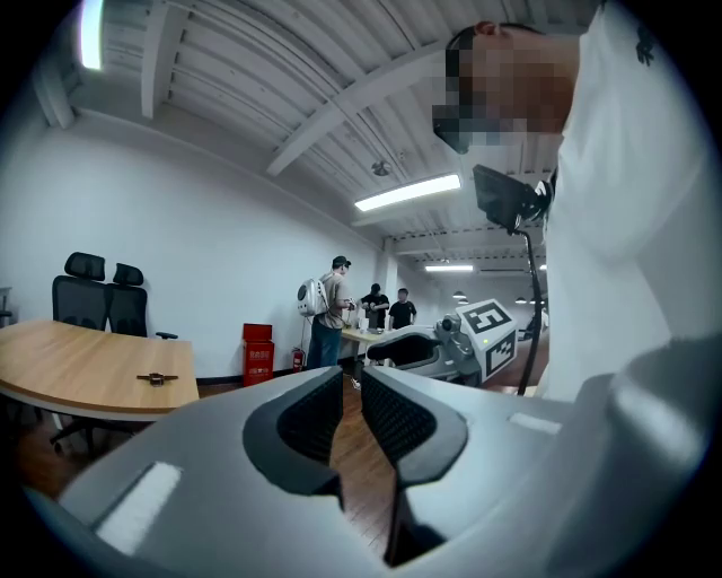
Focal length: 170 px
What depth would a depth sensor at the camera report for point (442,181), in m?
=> around 1.14 meters
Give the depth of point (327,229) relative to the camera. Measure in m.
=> around 2.17 meters
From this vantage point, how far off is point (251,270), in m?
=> around 1.48 meters
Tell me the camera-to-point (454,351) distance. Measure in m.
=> around 0.21 meters
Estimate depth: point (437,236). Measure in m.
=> around 2.93 meters
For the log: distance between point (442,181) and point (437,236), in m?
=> around 1.96 meters
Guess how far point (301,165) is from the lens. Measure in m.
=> around 1.61 meters
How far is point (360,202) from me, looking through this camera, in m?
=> around 1.57 meters
